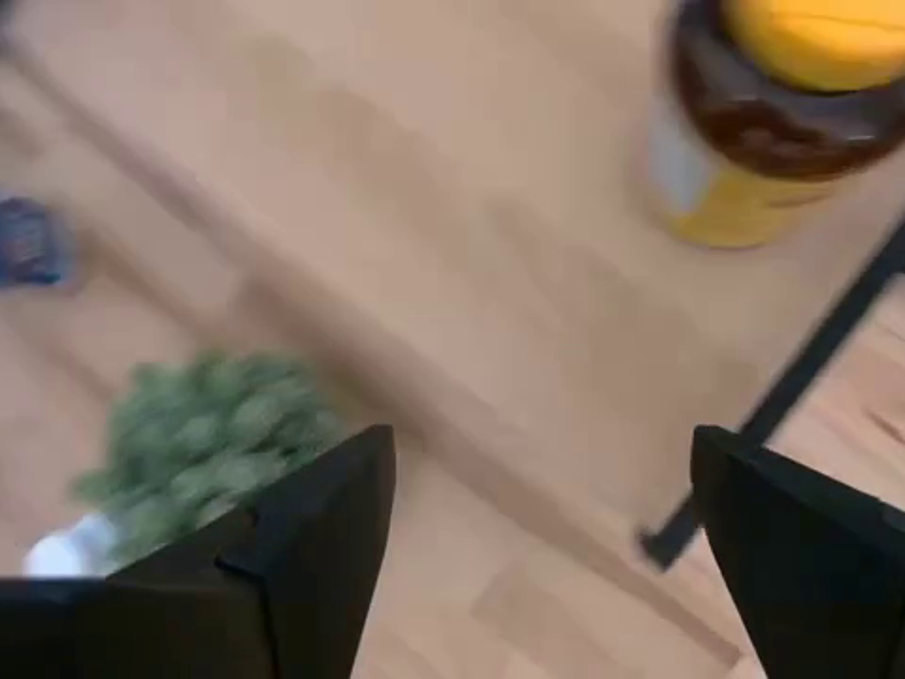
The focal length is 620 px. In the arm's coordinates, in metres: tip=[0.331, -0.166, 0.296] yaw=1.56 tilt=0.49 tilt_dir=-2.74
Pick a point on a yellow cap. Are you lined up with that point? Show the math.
Yellow cap: at (853, 34)
Going straight down, the gripper lands at: (593, 417)
Error right in the image ≈ 0.060 m
Error up in the image ≈ 0.084 m
Image right, in the arm's axes = (cos(yaw), sin(yaw)) = (cos(1.56), sin(1.56)) = (0.011, 1.000)
Image up, in the arm's axes = (-sin(yaw), cos(yaw)) = (-1.000, 0.011)
Move = error right · image right + error up · image up = 0.060 · (0.011, 1.000) + 0.084 · (-1.000, 0.011) = (-0.083, 0.061) m
Target = tip + move = (0.331, -0.166) + (-0.083, 0.061) = (0.248, -0.105) m
Length of the move = √((-0.083)² + 0.061²) = 0.103 m
Lined up (within 0.02 m)? 0.103 ≥ 0.02, so no
